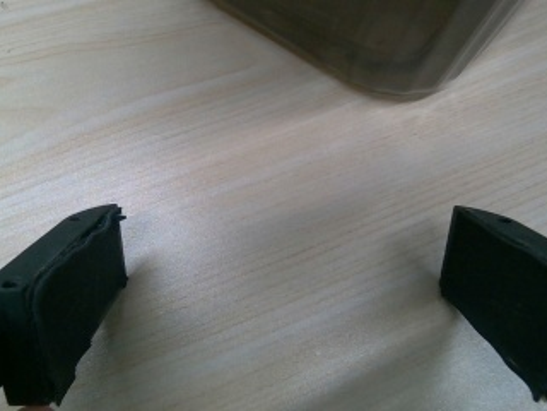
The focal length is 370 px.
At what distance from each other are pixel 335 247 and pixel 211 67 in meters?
0.082

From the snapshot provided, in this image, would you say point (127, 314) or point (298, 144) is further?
point (298, 144)

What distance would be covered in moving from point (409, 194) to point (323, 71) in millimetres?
57

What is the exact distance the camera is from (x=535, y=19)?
0.531 ft

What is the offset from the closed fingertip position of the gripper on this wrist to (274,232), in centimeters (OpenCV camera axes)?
(-0.3, 0.0, -0.3)

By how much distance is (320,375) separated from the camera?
9.5 centimetres

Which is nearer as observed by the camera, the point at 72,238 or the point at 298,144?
the point at 72,238

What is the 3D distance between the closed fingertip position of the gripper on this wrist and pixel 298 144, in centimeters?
3.1

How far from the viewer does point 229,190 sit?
117mm

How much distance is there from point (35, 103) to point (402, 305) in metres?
0.139

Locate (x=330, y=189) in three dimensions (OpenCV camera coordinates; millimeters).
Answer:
(18, -5, 119)

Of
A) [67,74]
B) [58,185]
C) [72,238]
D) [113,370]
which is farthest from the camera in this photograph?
[67,74]

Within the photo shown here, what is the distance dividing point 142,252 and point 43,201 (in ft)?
0.122

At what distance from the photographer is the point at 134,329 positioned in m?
0.097

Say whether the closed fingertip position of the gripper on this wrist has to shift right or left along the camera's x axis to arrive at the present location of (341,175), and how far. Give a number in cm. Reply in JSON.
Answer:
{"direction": "right", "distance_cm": 1.9}

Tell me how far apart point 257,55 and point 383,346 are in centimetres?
11.1

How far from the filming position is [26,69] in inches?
5.29

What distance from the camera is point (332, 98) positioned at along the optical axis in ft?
0.445

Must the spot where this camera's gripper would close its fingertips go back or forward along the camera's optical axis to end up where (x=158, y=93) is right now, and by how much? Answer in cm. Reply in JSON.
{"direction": "forward", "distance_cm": 1.8}

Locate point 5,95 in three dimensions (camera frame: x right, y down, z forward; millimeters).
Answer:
(-97, -40, 129)

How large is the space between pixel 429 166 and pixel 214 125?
7.3 centimetres

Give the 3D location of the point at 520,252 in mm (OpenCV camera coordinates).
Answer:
(47, 9, 73)

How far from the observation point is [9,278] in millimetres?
58

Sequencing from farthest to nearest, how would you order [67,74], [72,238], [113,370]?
[67,74], [113,370], [72,238]

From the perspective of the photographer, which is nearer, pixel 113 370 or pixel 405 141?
pixel 113 370

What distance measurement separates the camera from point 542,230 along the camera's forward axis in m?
0.117

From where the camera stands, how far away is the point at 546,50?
0.153 metres
